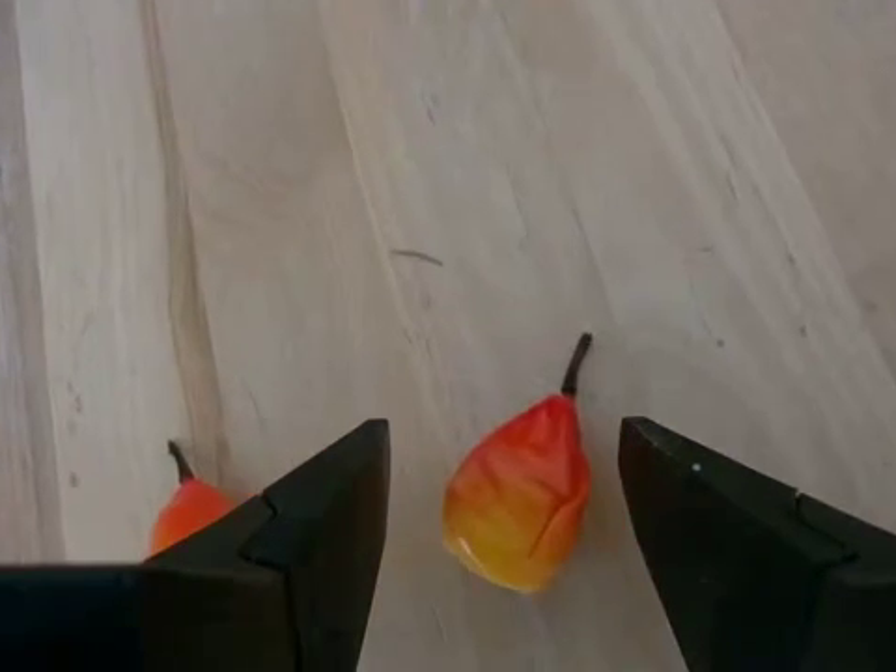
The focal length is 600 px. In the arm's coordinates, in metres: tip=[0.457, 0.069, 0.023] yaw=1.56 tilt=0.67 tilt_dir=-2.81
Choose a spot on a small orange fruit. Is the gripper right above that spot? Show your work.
Small orange fruit: pixel (518, 491)
Going straight down, the gripper lands at: (503, 439)
Offset right in the image ≈ 0.002 m
Offset up in the image ≈ -0.009 m
Image right, in the arm's axes = (cos(yaw), sin(yaw)) = (cos(1.56), sin(1.56)) = (0.011, 1.000)
Image up, in the arm's axes = (-sin(yaw), cos(yaw)) = (-1.000, 0.011)
Move = offset right × image right + offset up × image up = 0.002 × (0.011, 1.000) + (-0.009) × (-1.000, 0.011) = (0.009, 0.002) m
Target = tip + move = (0.457, 0.069) + (0.009, 0.002) = (0.466, 0.071) m
Distance to move = √(0.009² + 0.002²) = 0.009 m
Lined up (within 0.02 m)? 0.009 < 0.02, so yes
